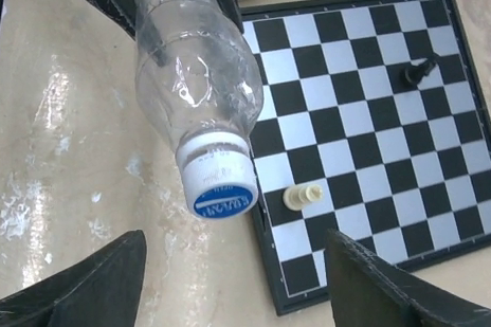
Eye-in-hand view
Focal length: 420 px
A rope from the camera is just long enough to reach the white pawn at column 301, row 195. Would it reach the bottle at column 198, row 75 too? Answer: yes
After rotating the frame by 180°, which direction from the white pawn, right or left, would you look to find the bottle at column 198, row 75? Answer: right
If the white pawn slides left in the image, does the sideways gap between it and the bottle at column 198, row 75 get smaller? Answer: yes
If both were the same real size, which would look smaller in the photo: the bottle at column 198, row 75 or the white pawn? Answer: the white pawn
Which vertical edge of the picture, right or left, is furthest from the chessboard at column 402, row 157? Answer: left
